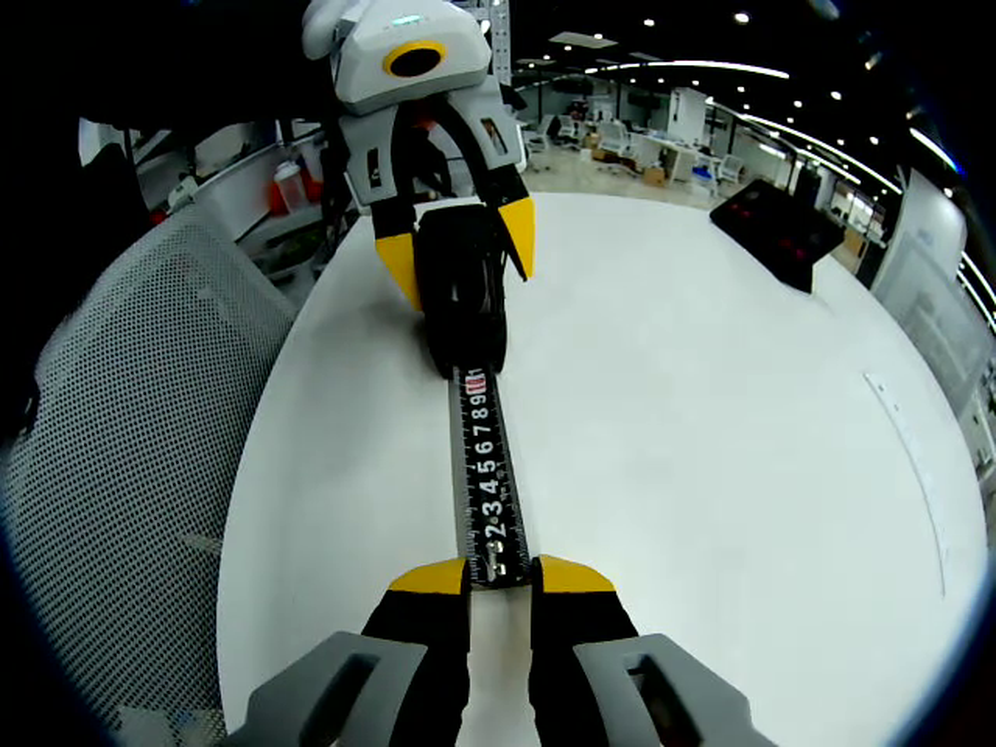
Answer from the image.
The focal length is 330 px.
Before I do anything, I need to know how wide the tape measure is. [centimeters]
=> Something like 2.6 cm.
How far into the scene is the tape measure, counting from the camera? [centimeters]
=> About 11.7 cm.
